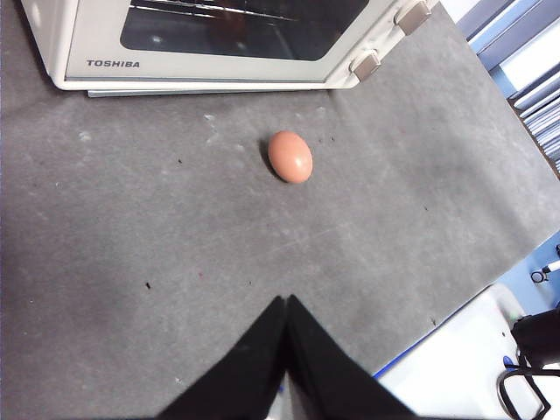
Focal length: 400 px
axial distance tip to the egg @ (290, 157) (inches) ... 11.9
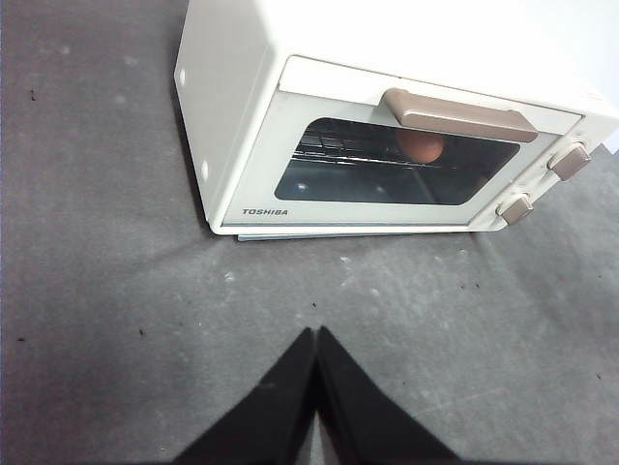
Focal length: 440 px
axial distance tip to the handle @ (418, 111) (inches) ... 7.1
